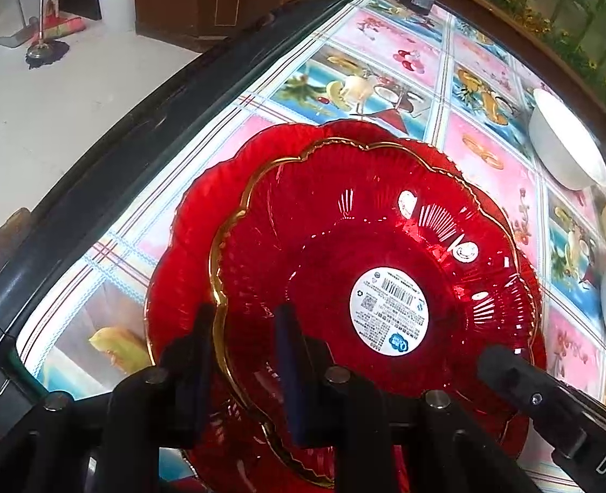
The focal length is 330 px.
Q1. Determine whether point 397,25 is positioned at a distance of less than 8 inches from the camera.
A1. No

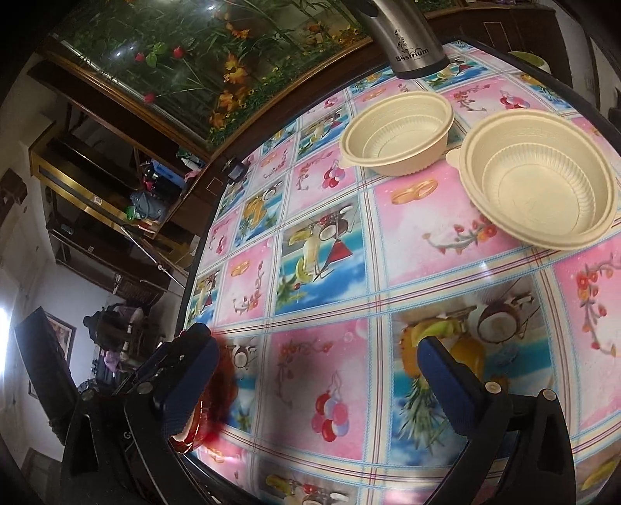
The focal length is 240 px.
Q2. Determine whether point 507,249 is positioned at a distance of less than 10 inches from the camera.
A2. Yes

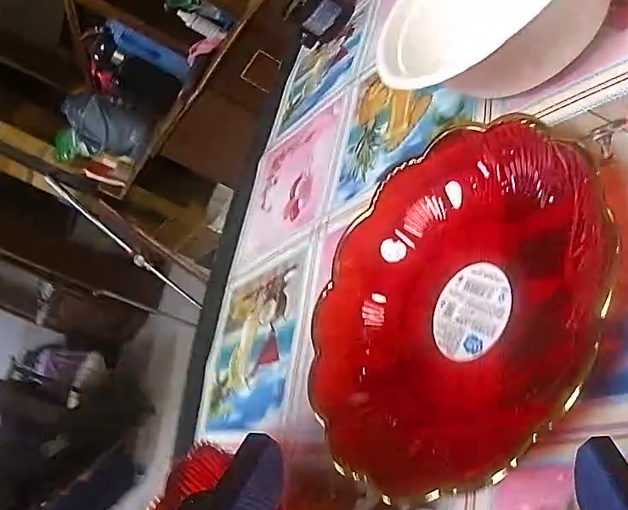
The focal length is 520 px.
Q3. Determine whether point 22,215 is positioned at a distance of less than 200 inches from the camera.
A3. Yes

